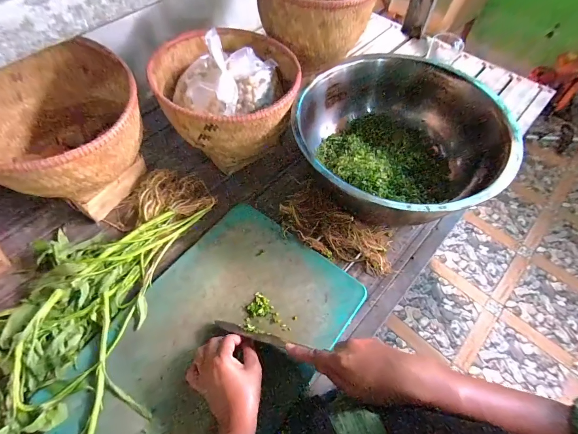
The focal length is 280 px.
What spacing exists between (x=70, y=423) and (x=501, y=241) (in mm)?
1918

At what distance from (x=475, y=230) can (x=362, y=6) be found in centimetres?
144.6

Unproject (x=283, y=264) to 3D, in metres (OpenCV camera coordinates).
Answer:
(-0.009, 0.086, 0.499)

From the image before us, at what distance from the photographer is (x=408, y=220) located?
1.787 ft

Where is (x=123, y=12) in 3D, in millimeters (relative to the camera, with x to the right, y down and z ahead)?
(-93, -115, 164)

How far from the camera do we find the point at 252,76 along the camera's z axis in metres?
0.54

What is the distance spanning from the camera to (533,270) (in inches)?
60.25

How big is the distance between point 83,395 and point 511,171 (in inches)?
28.17

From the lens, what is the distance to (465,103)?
0.56 m

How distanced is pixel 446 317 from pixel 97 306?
1.47m

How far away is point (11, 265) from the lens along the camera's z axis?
514 mm

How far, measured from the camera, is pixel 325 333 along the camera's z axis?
0.44m

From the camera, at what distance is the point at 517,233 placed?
161.7 cm

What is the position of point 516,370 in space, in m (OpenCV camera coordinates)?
(1.056, 0.712, 1.263)

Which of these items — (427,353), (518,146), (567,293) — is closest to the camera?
(518,146)

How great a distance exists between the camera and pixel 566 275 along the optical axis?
5.006 ft

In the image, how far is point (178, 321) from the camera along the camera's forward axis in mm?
451

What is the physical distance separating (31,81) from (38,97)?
0.03m

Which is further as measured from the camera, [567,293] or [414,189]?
[567,293]

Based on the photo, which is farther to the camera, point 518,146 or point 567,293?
point 567,293

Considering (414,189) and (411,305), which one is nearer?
(414,189)

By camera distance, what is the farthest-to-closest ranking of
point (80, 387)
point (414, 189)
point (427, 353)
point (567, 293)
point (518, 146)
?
1. point (567, 293)
2. point (427, 353)
3. point (414, 189)
4. point (518, 146)
5. point (80, 387)

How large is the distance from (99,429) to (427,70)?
848 millimetres
